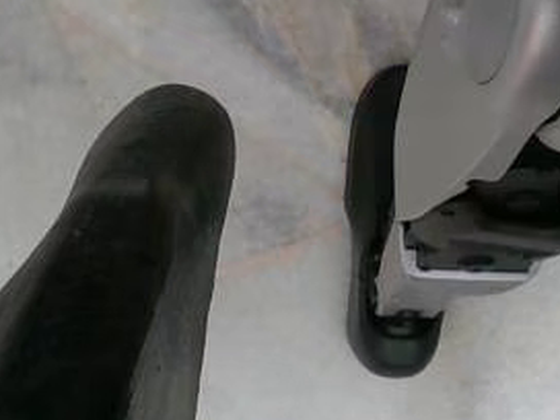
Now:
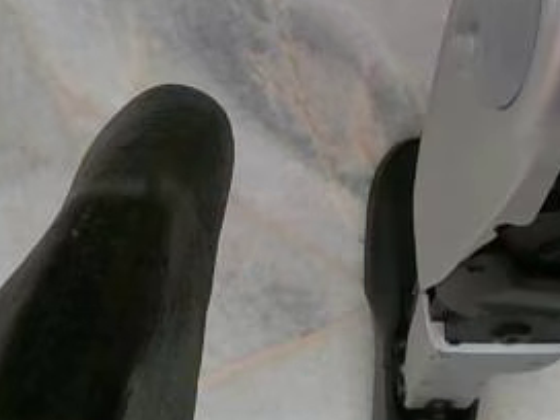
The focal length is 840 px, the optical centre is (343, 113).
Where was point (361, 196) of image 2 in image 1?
[344, 118]
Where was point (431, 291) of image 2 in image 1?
[406, 223]
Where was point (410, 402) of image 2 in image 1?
[381, 311]
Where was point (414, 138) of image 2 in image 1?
[398, 66]
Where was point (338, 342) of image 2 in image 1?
[318, 253]
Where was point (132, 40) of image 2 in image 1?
out of view
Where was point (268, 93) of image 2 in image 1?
[258, 17]
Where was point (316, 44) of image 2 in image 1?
out of view
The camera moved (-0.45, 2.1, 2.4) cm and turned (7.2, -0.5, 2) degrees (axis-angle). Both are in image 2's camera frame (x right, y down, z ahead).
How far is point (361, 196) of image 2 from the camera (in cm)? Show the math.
In image 1: (344, 118)
Lens distortion: small
Without the rotation = (344, 118) rotated by (-7.2, 0.5, -2) degrees = (353, 224)
Parallax in y = 224 - 196 = 28 px
Pixels from centre = 224 - 113 = 111 px
Depth = (focal length × move down - pixels from centre × move ahead) / parallax = (840 × 2.1 - 111 × 2.4) / 28 = (1764 - 266.4) / 28 = 1497.6 / 28 = 53.5 cm
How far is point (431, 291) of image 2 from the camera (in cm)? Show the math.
In image 1: (406, 223)
Lens distortion: small
Without the rotation = (406, 223) rotated by (-7.2, 0.5, -2) degrees = (421, 330)
Parallax in y = 330 - 291 = 39 px
Pixels from centre = 330 - 113 = 217 px
Depth = (focal length × move down - pixels from centre × move ahead) / parallax = (840 × 2.1 - 217 × 2.4) / 39 = (1764 - 520.8) / 39 = 1243.2 / 39 = 31.9 cm
